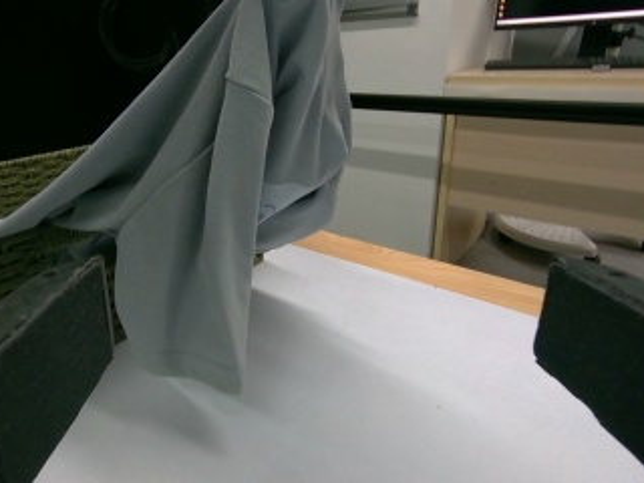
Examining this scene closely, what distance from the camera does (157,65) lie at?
148.4 centimetres

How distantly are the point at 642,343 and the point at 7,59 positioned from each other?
1471mm

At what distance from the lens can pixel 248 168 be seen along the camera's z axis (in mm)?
226

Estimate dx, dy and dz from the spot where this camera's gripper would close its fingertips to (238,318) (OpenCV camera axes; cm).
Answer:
(-4.7, 3.8, 13.4)

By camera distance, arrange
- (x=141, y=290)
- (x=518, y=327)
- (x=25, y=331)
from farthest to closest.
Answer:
1. (x=518, y=327)
2. (x=141, y=290)
3. (x=25, y=331)

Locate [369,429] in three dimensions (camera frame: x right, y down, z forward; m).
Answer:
(0.030, 0.122, 0.287)

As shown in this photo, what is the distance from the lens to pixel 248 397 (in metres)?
0.310

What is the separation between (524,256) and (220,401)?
5.917 ft

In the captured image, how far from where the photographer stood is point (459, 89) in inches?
53.83

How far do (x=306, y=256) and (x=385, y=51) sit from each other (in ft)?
3.738

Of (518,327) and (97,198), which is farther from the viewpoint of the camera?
(518,327)

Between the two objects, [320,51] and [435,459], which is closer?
[320,51]

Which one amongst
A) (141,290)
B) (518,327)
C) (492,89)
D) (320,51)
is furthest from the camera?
(492,89)

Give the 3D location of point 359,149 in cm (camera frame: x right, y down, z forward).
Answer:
(13.3, -33.6, 162.5)

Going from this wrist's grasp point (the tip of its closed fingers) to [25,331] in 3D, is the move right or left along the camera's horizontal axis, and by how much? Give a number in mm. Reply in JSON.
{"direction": "left", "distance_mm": 43}

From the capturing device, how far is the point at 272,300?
1.405ft

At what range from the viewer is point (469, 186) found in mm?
1490

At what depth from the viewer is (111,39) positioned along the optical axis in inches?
52.31

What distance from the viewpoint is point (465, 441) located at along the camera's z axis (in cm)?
28.0

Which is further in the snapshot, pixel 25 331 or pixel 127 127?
pixel 127 127

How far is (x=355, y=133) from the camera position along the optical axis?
1612mm

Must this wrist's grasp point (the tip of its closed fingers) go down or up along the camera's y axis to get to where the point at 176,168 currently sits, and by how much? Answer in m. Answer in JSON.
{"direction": "up", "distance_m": 0.049}

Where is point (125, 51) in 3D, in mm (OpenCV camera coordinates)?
(-643, -624, 1375)

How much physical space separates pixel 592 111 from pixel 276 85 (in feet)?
3.070

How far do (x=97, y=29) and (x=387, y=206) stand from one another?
112.3cm

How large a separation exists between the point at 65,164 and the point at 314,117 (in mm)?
425

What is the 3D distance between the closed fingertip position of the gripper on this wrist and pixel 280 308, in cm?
31.1
